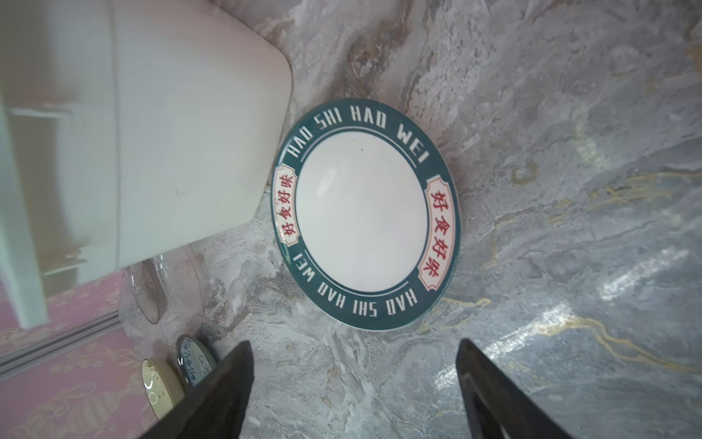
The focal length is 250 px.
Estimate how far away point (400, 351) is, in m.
0.223
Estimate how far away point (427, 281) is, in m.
0.181
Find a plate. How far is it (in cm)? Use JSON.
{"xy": [364, 200], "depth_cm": 20.6}
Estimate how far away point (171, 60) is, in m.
0.143
